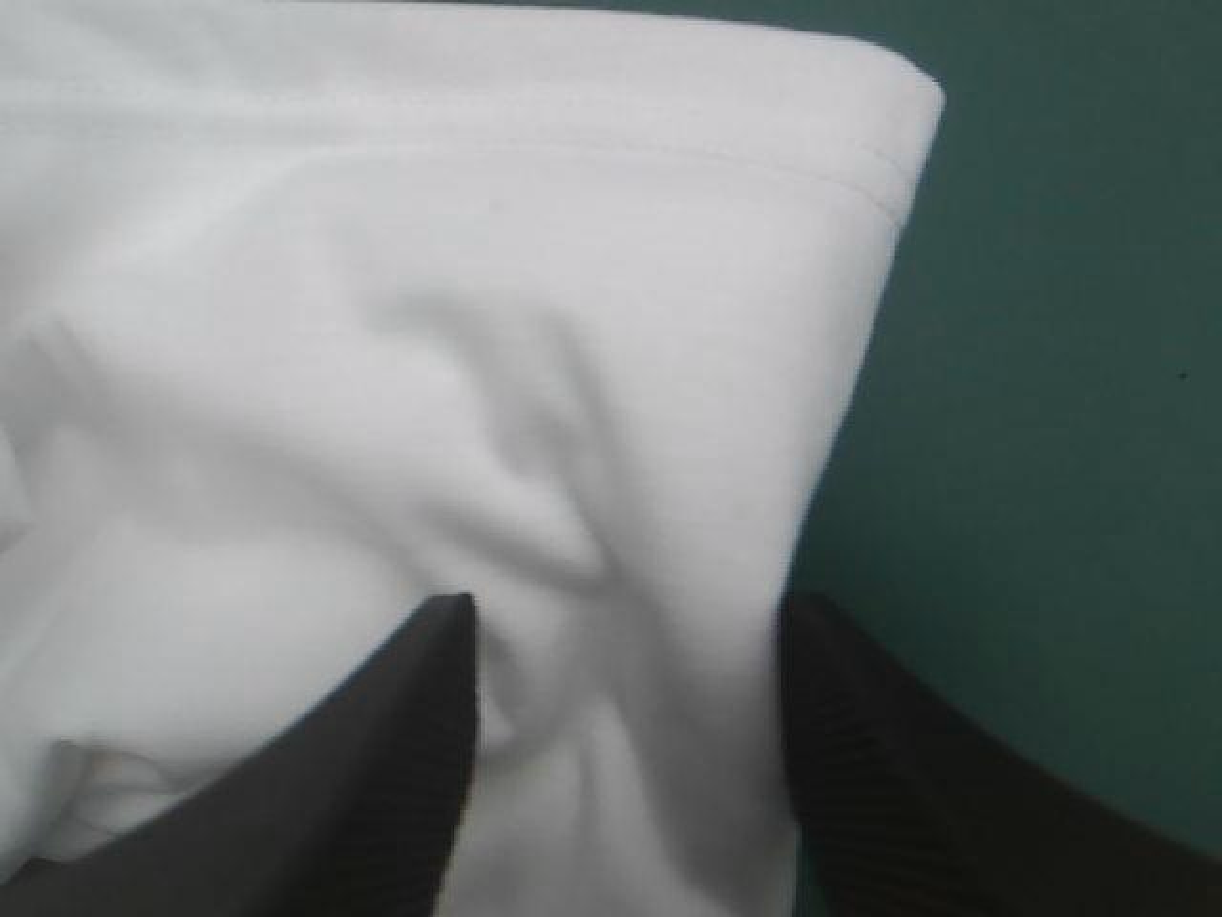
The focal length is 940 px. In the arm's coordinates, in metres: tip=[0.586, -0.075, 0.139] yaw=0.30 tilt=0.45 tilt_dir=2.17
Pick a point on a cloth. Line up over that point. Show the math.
Cloth: pixel (401, 304)
Where the gripper would land: (639, 632)
Offset right in the image ≈ -0.041 m
Offset up in the image ≈ 0.051 m
Image right, in the arm's axes = (cos(yaw), sin(yaw)) = (cos(0.30), sin(0.30)) = (0.955, 0.296)
Image up, in the arm's axes = (-sin(yaw), cos(yaw)) = (-0.296, 0.955)
Move = offset right × image right + offset up × image up = -0.041 × (0.955, 0.296) + 0.051 × (-0.296, 0.955) = (-0.054, 0.037) m
Goal = tip + move = (0.586, -0.075) + (-0.054, 0.037) = (0.532, -0.038) m
Length of the move = √((-0.054)² + 0.037²) = 0.065 m
Lined up already (within 0.02 m)? 0.065 ≥ 0.02, so no
